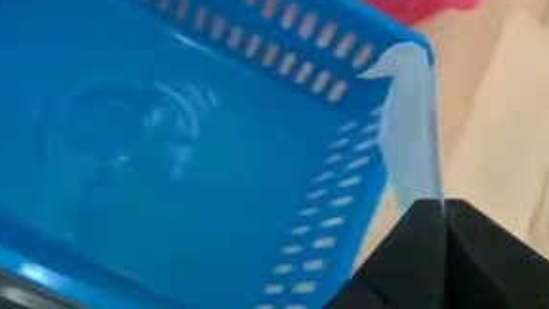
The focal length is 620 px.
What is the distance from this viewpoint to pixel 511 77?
268mm

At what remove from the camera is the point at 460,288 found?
0.083 meters

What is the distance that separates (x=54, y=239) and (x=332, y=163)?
0.309 ft

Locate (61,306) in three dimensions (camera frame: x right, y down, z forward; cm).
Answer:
(-4.9, 3.6, 16.0)

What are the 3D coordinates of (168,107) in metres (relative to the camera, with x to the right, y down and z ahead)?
(-0.036, -0.017, 0.231)

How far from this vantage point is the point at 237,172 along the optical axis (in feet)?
0.751

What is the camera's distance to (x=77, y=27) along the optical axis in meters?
0.232

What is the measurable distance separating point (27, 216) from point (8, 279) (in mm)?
56

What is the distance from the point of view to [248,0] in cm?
21.3

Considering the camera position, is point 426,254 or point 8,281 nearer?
point 426,254

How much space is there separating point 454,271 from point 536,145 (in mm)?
200

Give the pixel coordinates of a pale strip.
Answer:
[412, 138]

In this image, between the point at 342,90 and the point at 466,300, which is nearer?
the point at 466,300

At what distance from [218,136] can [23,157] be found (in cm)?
6.2

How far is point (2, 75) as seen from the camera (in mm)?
222

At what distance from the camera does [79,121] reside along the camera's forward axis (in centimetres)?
22.3

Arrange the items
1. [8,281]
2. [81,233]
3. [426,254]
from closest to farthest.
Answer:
[426,254] < [8,281] < [81,233]

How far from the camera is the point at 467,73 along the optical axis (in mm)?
263
